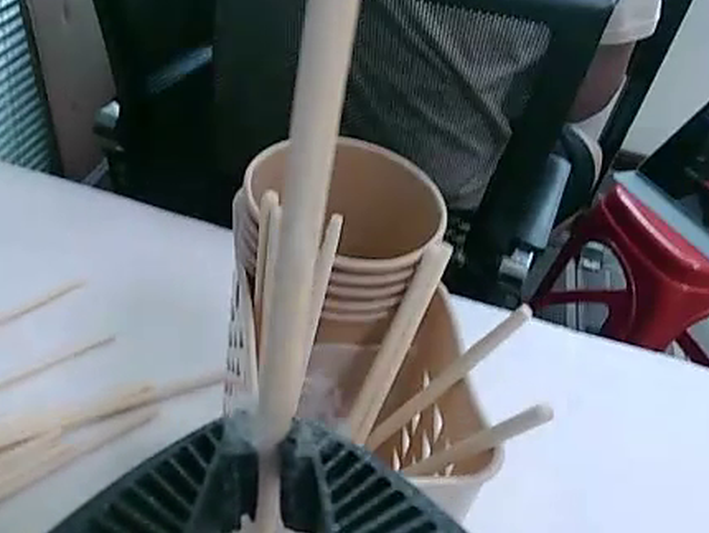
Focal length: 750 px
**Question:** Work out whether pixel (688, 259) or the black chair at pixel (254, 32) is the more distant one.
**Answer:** Pixel (688, 259)

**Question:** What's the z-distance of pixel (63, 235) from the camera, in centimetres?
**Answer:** 51.7 centimetres

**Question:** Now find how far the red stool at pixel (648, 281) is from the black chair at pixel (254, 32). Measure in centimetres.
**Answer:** 78.1 centimetres

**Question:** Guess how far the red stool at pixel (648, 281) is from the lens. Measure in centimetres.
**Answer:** 118.8 centimetres

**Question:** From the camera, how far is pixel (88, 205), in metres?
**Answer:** 0.543 metres

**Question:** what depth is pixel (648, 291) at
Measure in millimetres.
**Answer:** 1190 millimetres

